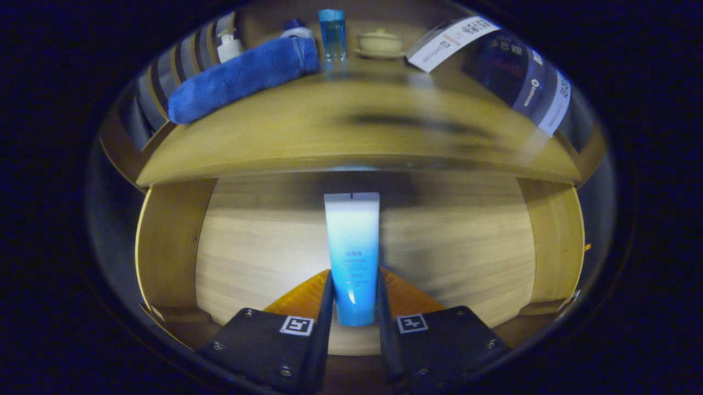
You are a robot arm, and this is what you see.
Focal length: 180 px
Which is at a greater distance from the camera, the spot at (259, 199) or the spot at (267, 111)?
spot at (259, 199)
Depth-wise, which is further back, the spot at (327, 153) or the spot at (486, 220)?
spot at (486, 220)
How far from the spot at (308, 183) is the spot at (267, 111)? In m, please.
0.097
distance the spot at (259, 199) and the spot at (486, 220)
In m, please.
0.256
